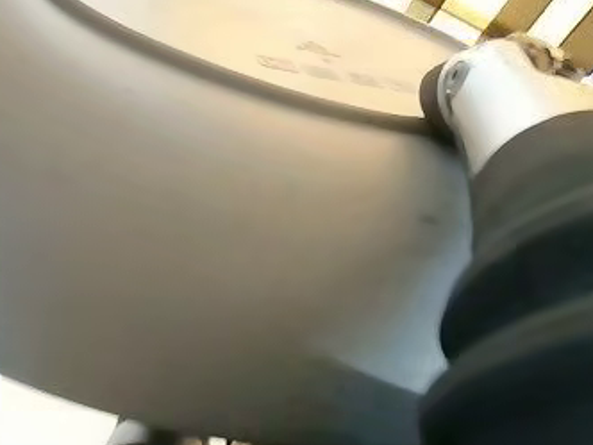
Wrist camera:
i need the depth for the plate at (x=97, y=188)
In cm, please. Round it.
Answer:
8
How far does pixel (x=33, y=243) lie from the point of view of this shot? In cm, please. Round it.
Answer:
8
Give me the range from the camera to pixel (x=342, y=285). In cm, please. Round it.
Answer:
9
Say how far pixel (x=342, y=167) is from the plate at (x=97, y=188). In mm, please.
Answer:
38
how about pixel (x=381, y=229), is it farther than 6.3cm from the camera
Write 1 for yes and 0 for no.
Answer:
1
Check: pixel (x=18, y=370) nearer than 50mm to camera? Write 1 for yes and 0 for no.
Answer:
0
